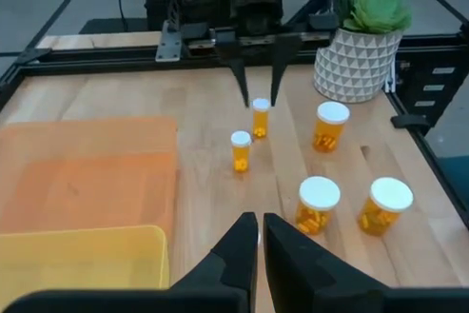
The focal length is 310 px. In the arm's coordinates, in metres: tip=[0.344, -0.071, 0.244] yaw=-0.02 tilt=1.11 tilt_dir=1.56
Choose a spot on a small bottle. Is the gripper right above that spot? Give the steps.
Small bottle: at (320, 190)
Going straight down, the gripper lands: below the picture
Error right in the picture ≈ 0.086 m
Error up in the picture ≈ 0.164 m
Picture right, in the arm's axes = (cos(yaw), sin(yaw)) = (cos(-0.02), sin(-0.02)) = (1.000, -0.020)
Picture up, in the arm's axes = (-sin(yaw), cos(yaw)) = (0.020, 1.000)
Move = error right × picture right + error up × picture up = 0.086 × (1.000, -0.020) + 0.164 × (0.020, 1.000) = (0.089, 0.162) m
Goal = tip + move = (0.344, -0.071) + (0.089, 0.162) = (0.433, 0.091) m
Distance to move = √(0.089² + 0.162²) = 0.185 m
Lined up (within 0.02 m)? 0.185 ≥ 0.02, so no
